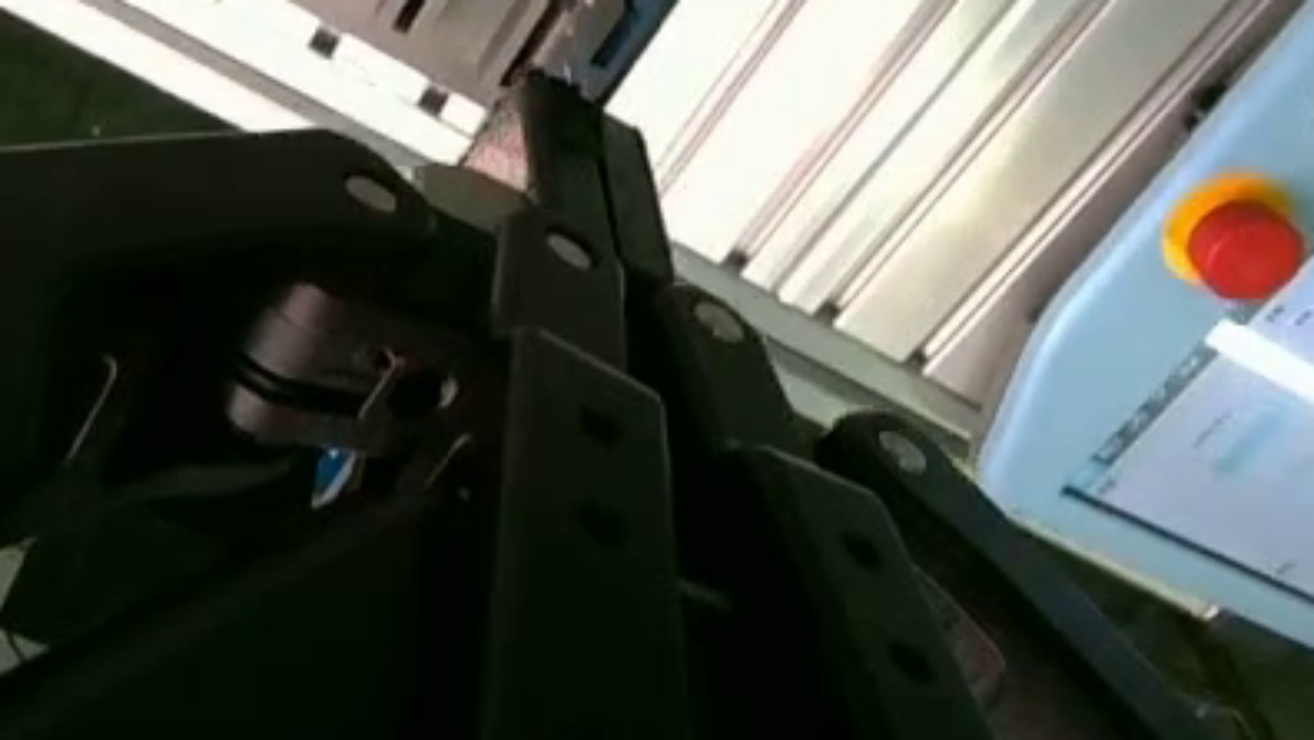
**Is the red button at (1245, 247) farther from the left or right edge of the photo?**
left

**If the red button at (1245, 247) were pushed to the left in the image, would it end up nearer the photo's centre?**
yes

